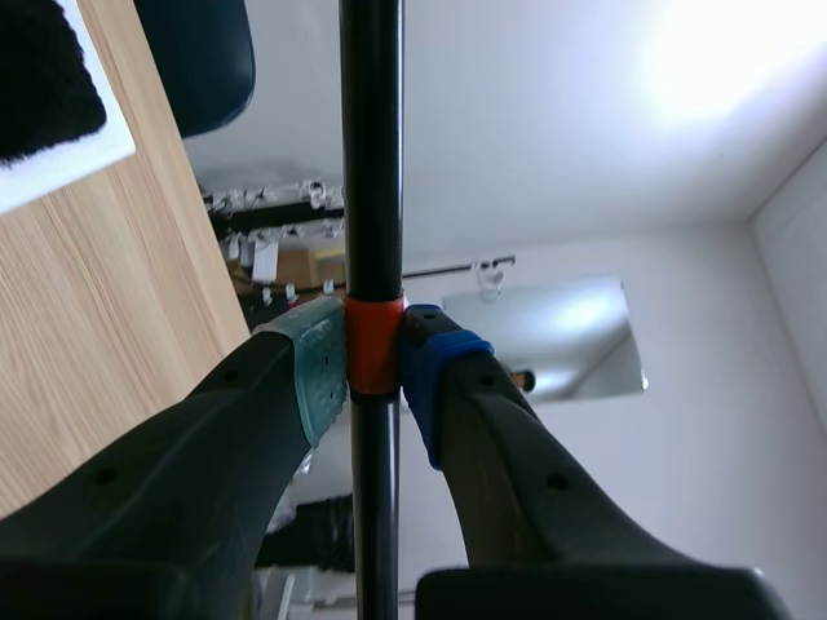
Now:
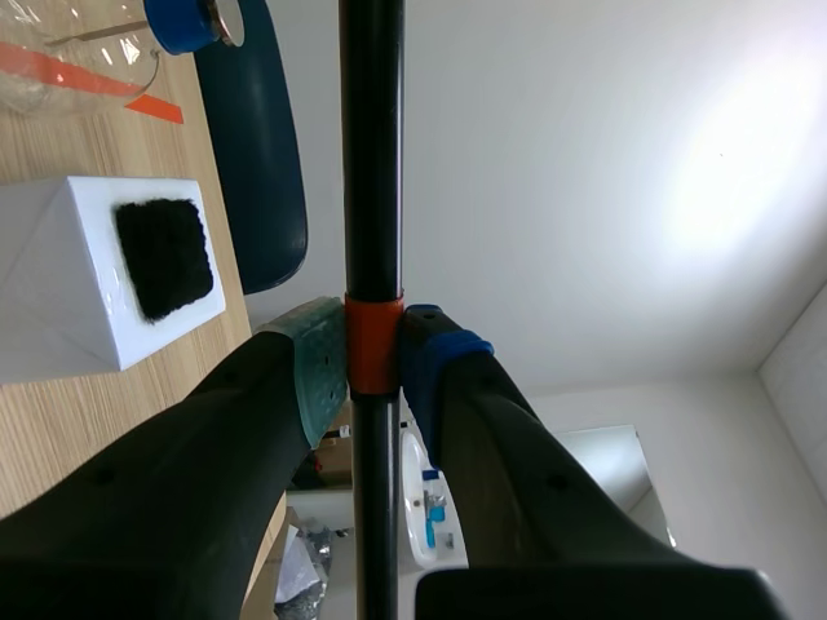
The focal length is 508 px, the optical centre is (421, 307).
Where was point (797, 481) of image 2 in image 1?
[769, 328]
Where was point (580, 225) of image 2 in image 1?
[582, 57]
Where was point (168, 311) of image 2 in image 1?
[33, 150]
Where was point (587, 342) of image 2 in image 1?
[579, 192]
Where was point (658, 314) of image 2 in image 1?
[656, 161]
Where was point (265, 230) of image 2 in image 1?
[199, 54]
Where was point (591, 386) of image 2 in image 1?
[579, 237]
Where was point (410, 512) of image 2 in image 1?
hidden
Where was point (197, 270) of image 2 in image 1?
[73, 96]
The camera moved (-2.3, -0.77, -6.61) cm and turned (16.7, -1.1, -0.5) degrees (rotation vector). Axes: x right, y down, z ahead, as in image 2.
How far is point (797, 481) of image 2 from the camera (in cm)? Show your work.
Match in image 1: (769, 328)
Lens distortion: small
Without the rotation = (769, 328) rotated by (-16.7, 1.1, 0.5) degrees = (804, 487)
Disparity in x = 804 − 797 = 7 px, too small to triangulate
Depth by eye ≈ 242.4 cm
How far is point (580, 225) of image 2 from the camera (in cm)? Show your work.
Match in image 1: (582, 57)
Lens distortion: small
Without the rotation = (582, 57) rotated by (-16.7, 1.1, 0.5) degrees = (579, 222)
Disparity in y = 222 − 225 = -3 px, too small to triangulate
Depth by eye ≈ 175.3 cm
